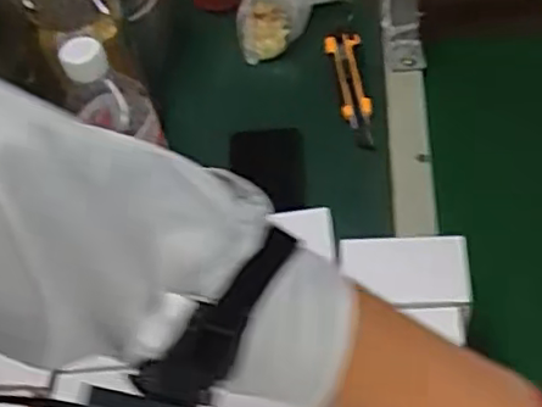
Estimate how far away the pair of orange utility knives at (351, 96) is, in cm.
83.9
